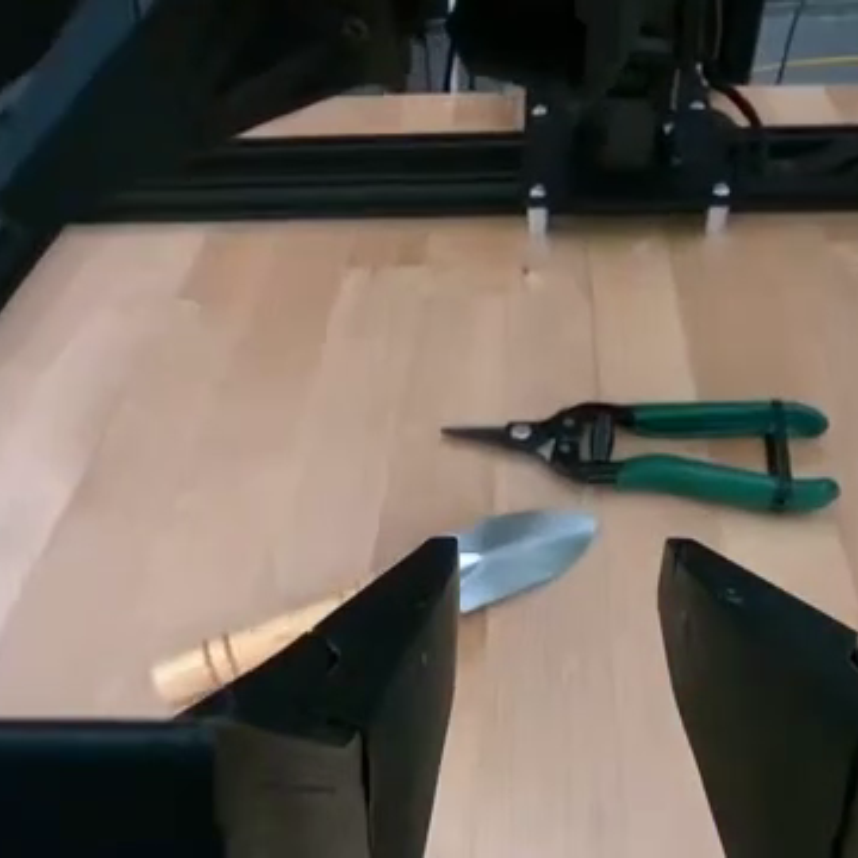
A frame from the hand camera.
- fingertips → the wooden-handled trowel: 20 centimeters
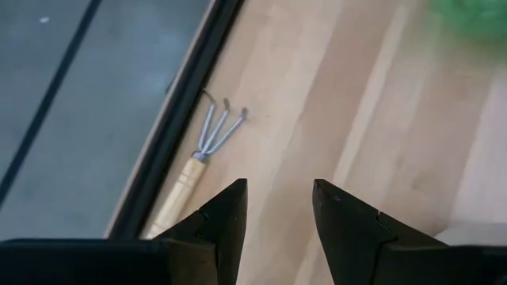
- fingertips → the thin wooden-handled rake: 16 centimeters
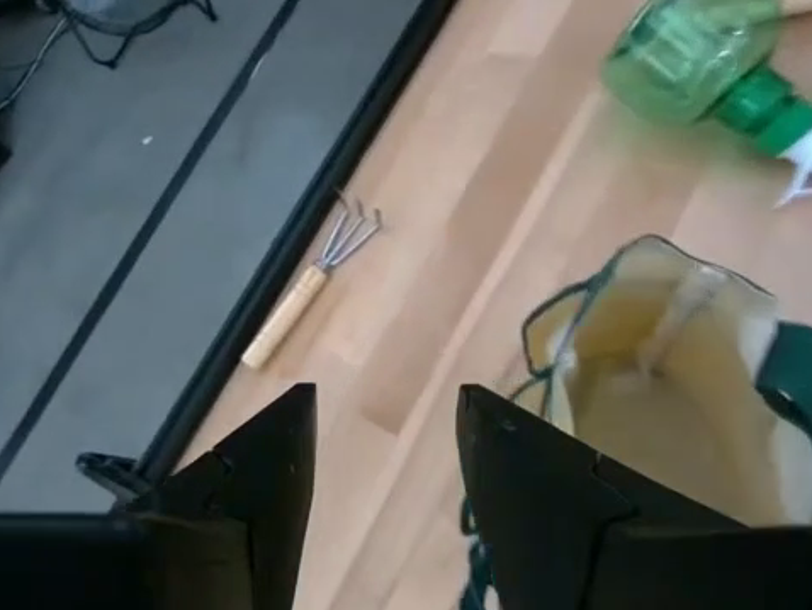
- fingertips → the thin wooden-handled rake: 35 centimeters
